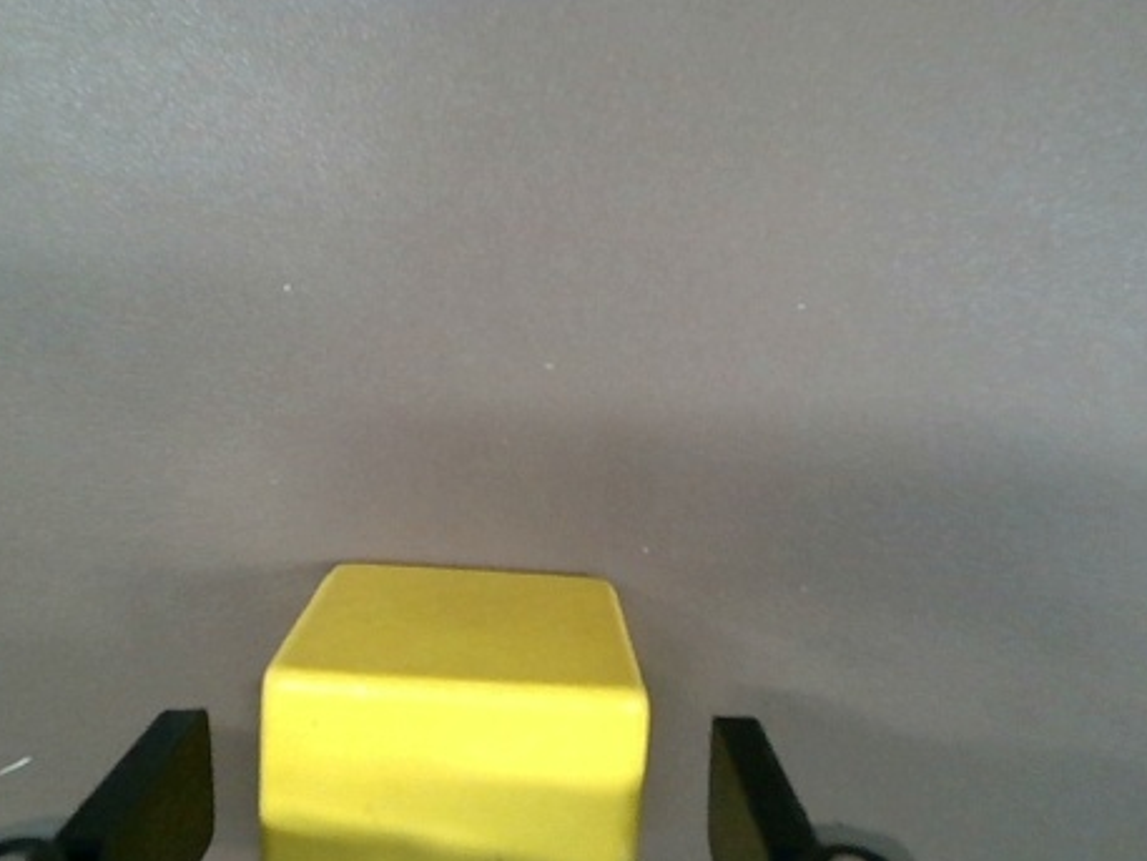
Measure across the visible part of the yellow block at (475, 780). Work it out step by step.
True size ≈ 4.9 cm
Opposite edges: (262, 780), (641, 780)
Size in pixels = 641 − 262 = 379 px
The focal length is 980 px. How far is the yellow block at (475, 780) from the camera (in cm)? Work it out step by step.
Depth = focal length × true size / size in pixels = 980 × 4.9 / 379 = 12.7 cm
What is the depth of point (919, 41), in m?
0.158
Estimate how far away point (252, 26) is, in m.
0.157
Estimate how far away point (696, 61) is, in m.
0.158
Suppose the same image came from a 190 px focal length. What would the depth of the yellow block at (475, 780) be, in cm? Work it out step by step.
Depth = focal length × true size / size in pixels = 190 × 4.9 / 379 = 2.5 cm
